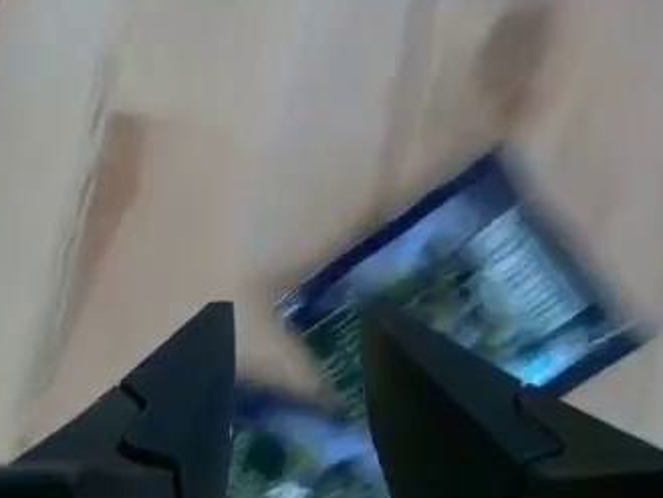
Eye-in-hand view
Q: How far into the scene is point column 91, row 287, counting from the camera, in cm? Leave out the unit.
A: 19.0
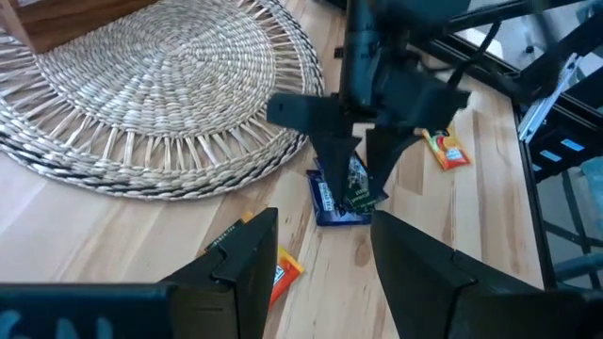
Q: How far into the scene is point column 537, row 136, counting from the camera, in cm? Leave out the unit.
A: 62.1
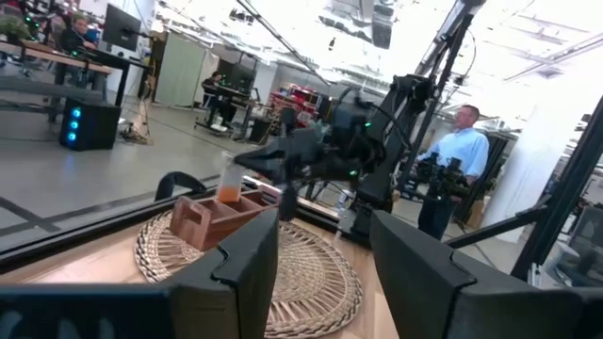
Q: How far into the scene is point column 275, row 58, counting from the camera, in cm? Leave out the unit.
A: 530.1
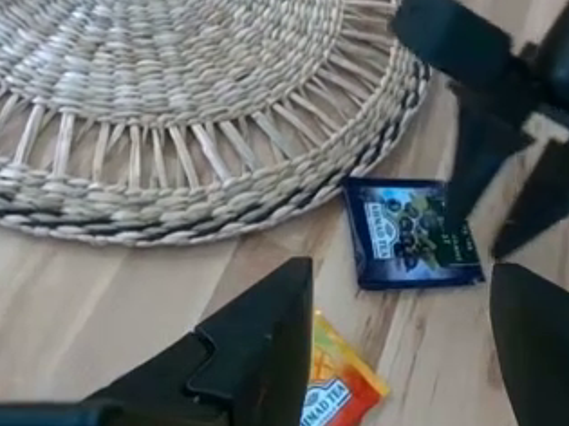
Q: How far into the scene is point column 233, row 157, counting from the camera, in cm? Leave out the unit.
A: 31.8
